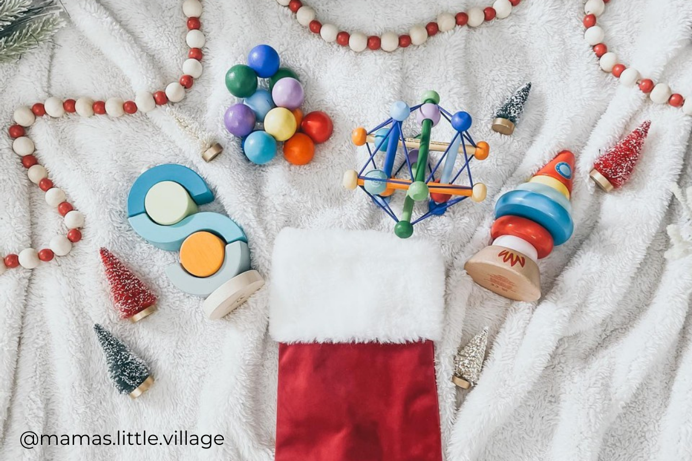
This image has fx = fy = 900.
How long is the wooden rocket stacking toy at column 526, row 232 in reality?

It measures roughly 6.2 inches.

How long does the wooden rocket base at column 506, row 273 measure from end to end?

It's 2.9 inches long.

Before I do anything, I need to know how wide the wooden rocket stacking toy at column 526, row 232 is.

Roughly 2.7 inches.

